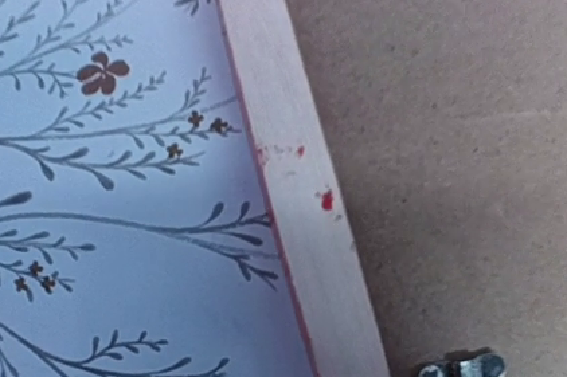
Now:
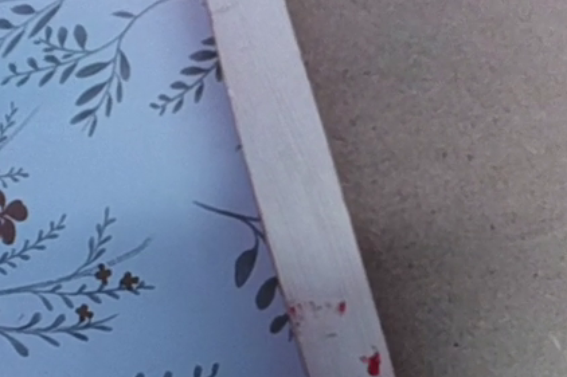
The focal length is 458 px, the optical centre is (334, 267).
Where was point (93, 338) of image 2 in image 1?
[180, 172]
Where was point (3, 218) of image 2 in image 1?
[104, 73]
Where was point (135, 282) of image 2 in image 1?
[224, 126]
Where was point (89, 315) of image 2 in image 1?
[178, 152]
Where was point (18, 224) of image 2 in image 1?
[118, 79]
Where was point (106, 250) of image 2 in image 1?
[200, 100]
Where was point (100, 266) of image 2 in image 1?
[193, 112]
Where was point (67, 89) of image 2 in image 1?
out of view
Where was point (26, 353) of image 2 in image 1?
[111, 187]
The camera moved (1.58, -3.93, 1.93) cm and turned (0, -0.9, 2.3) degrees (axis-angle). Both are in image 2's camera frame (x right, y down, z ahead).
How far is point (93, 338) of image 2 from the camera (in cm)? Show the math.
Match in image 1: (180, 172)
Lens distortion: too large to triangulate
Estimated depth ≈ 9.4 cm
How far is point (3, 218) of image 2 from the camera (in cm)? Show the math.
Match in image 1: (104, 73)
Lens distortion: too large to triangulate
Estimated depth ≈ 9.1 cm
